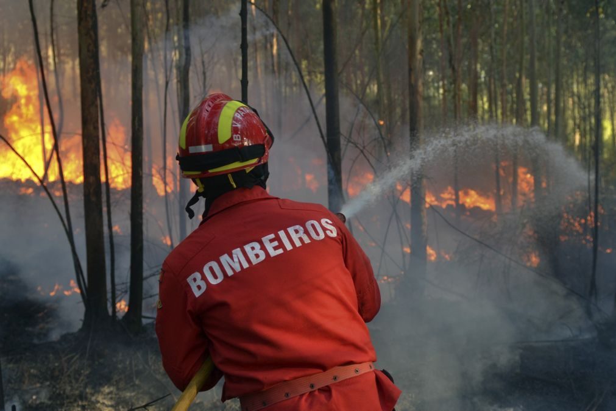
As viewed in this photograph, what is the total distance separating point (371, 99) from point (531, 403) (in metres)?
17.8

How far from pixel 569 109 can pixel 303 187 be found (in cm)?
1684

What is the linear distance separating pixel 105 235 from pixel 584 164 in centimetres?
1567

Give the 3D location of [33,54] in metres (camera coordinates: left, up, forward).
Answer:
(11.01, 6.04, 21.94)

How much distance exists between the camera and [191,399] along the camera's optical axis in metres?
1.84

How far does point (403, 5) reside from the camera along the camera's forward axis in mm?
9016

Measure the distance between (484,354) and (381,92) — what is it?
5.43 meters

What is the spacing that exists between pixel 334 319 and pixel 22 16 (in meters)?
24.3

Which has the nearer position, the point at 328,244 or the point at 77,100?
the point at 328,244

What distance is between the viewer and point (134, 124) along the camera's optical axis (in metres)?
5.93

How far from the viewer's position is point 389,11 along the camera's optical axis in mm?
14172

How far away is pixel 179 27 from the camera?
30.4 ft

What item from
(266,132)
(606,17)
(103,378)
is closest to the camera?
(266,132)

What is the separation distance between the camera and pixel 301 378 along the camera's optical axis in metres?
1.78

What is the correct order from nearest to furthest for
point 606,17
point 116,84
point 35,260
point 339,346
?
point 339,346 < point 35,260 < point 606,17 < point 116,84

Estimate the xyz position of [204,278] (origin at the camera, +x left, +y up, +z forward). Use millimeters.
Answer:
(336, -238, 1778)

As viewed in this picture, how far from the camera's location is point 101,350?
5.59m

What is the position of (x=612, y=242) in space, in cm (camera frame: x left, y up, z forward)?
(-547, -66, 985)

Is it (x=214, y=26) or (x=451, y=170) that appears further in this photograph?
(x=451, y=170)

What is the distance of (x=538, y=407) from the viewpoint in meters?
4.54

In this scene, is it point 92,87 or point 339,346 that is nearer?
point 339,346

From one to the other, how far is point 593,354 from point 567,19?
42.8ft

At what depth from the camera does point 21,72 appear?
20.8 m
